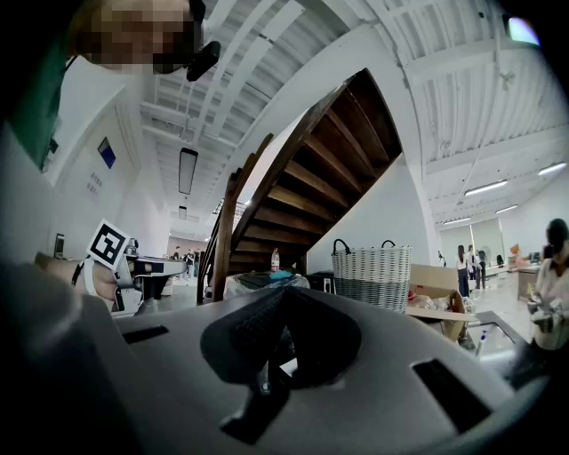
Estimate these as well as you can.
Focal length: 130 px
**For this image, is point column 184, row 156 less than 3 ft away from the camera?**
No.

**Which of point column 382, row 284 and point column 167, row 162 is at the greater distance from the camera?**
Point column 167, row 162.

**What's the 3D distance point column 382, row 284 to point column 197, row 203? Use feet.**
13.8 ft.

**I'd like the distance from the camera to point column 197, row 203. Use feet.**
11.1 ft.

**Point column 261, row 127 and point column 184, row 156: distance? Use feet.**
3.4 ft.

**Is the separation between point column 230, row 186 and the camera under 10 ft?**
Yes.

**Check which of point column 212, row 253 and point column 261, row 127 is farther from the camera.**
Point column 212, row 253.

